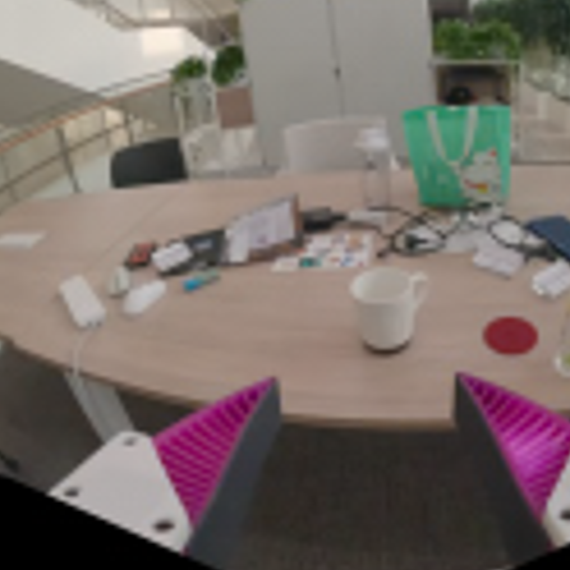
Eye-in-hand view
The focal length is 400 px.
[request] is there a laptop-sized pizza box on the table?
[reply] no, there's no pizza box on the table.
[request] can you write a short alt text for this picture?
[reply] a robot gripper with pink ridged fingers faces a cluttered table with a mug, cables and a shopping bag.
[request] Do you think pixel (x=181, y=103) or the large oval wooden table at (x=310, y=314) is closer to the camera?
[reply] large oval wooden table at (x=310, y=314)
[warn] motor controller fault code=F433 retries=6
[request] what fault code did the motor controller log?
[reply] the fault code it logged was F433.
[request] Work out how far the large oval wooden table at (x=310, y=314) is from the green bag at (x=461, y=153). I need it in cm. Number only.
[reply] 54.2
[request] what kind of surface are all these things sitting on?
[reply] they're on a light wooden table with a curved edge.
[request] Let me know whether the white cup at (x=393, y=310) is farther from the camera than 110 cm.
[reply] No
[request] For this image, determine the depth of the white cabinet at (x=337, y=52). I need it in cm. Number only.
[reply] 281.6
